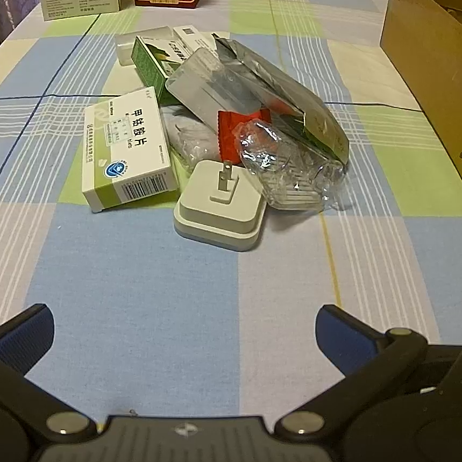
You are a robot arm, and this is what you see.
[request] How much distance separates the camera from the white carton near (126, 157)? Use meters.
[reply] 0.311 meters
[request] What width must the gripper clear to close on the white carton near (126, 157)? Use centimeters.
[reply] 7.1 centimeters
